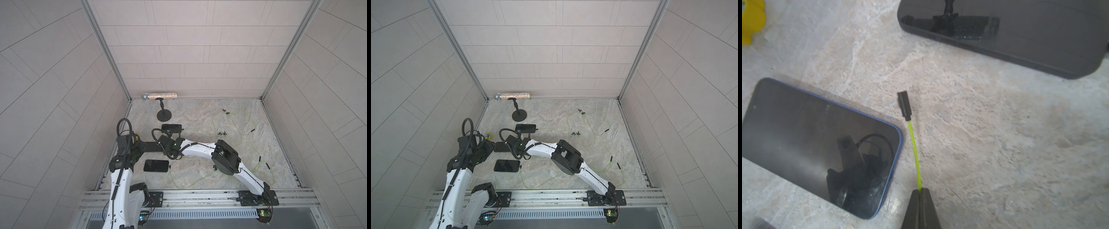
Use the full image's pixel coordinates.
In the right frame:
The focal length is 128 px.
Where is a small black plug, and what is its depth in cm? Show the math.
Position in the image: (904, 105)
Edges: (901, 92), (908, 121)
Size in the image = √((908 - 901)² + (121 - 92)²) = 30 px
True size ≈ 2.1 cm
Depth = focal length × true size / size in the image = 128 × 2.1 / 30 = 9.0 cm
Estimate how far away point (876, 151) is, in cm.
10.2
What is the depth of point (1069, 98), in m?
0.092
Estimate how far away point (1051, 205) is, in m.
0.087
